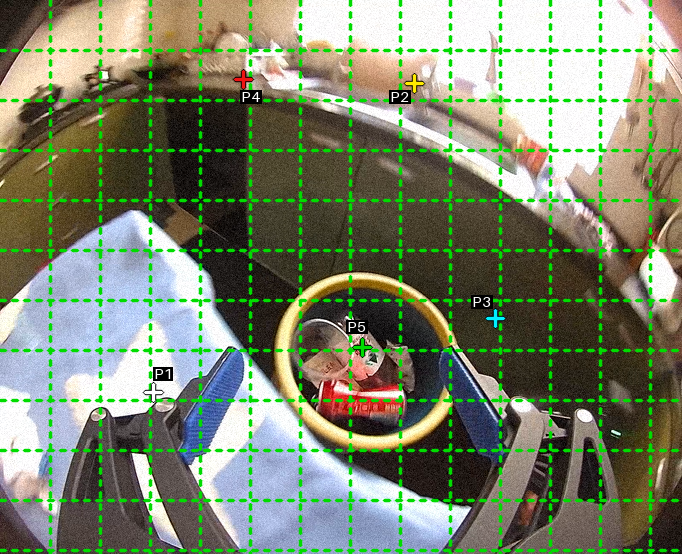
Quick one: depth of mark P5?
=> 35.6 centimetres
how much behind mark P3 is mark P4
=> 9.4 centimetres
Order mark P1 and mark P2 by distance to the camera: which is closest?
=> mark P1
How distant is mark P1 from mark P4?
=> 101.8 centimetres
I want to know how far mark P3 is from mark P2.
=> 86.9 centimetres
